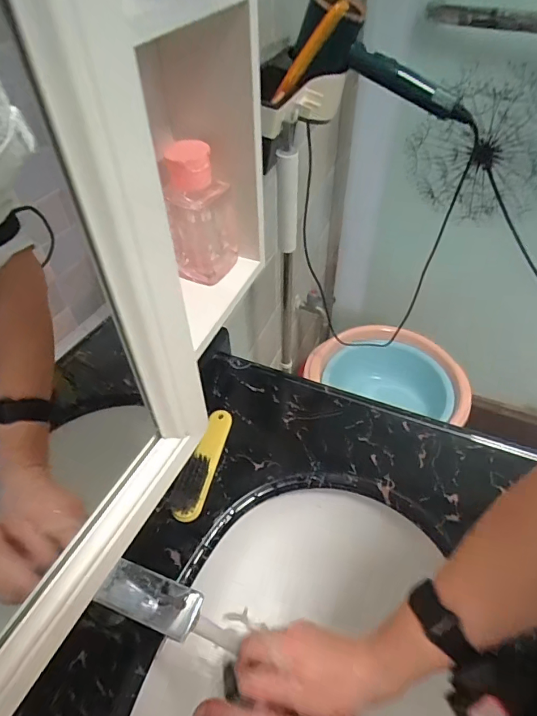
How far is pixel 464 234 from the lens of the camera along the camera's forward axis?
3.548 feet

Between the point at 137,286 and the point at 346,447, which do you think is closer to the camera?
the point at 137,286

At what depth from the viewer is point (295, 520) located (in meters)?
0.613

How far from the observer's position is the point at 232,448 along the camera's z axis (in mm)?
636

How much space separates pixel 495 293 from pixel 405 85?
0.800 meters

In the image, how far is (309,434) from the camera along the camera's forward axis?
653 millimetres

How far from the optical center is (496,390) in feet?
4.674

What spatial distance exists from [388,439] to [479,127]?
656 millimetres

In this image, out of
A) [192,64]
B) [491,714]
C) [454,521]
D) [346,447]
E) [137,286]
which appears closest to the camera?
[137,286]

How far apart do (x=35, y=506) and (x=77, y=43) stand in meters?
0.438

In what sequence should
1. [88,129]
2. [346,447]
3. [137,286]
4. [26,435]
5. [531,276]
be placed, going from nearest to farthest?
[88,129] → [137,286] → [26,435] → [346,447] → [531,276]

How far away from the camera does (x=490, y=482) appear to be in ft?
1.950

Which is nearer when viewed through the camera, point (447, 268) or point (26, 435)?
point (26, 435)

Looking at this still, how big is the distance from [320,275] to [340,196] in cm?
24.7

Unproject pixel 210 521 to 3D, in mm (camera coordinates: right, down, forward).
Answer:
(-73, 207, 568)

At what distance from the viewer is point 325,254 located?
1264 millimetres

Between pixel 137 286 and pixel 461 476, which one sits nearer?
pixel 137 286

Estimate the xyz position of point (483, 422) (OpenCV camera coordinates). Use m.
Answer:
(0.710, 0.214, 1.483)

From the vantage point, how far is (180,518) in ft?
1.844

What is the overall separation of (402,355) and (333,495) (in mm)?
685

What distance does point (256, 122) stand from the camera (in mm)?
421

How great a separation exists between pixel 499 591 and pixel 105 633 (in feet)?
1.299

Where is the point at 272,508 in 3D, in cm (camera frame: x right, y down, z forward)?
(0.6, 20.7, 61.7)
